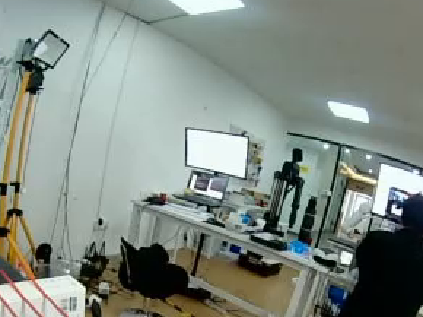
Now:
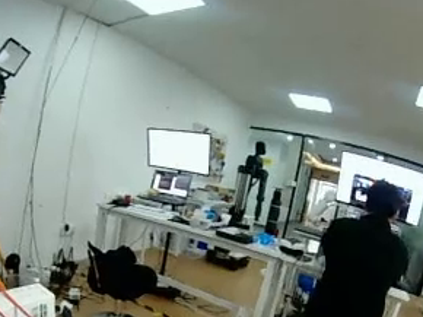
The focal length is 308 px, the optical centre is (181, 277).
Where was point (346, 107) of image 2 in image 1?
[383, 118]
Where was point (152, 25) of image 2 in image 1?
[191, 25]
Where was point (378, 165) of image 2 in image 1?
[414, 179]
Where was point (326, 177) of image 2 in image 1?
[361, 188]
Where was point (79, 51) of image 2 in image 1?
[118, 47]
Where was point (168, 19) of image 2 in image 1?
[207, 19]
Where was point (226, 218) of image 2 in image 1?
[261, 223]
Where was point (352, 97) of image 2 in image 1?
[389, 108]
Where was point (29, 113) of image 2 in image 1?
[68, 106]
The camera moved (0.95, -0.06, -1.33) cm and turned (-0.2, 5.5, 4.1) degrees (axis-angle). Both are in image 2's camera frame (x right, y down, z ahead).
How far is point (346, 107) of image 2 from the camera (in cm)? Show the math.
Same point in image 1: (383, 118)
Lens distortion: too large to triangulate
Estimated depth ≈ 353.3 cm
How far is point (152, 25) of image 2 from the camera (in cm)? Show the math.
Same point in image 1: (191, 25)
Lens distortion: too large to triangulate
Estimated depth ≈ 234.9 cm
